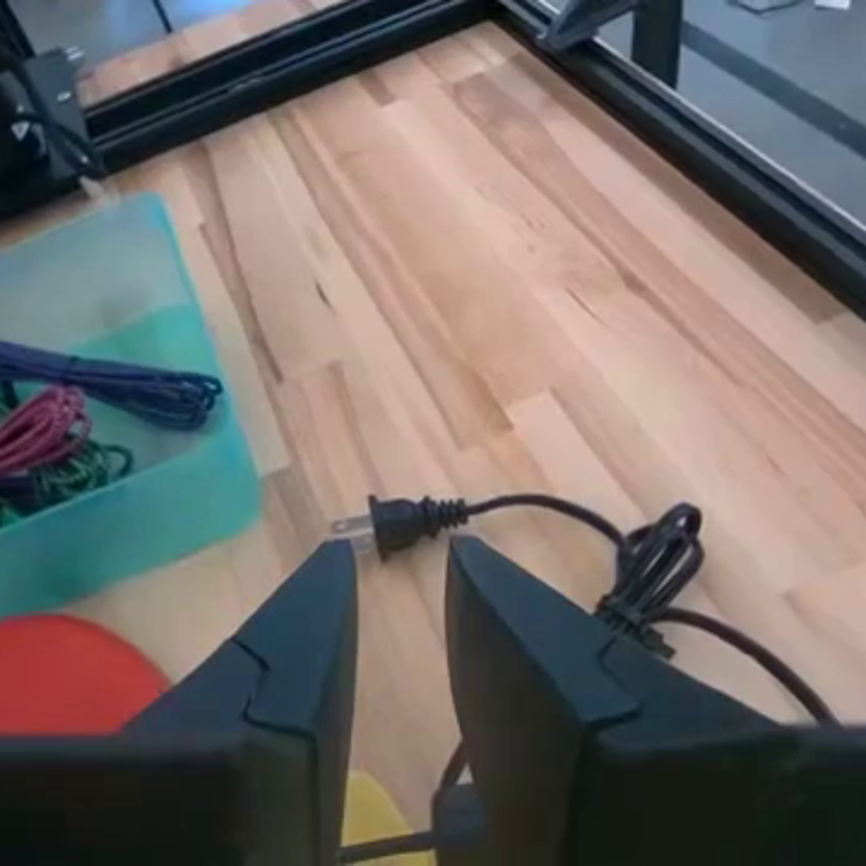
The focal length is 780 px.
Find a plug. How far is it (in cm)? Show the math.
Position in the image: (400, 520)
Edge pixels: (333, 526), (446, 529)
Size in pixels = sqrt((446 - 333)^2 + (529 - 526)^2) = 113 px
Real size ≈ 4.8 cm
Depth = focal length * real size / size in pixels = 780 * 4.8 / 113 = 33.1 cm
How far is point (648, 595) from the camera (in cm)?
25.8
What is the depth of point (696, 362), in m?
0.338
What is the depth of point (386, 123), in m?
0.508
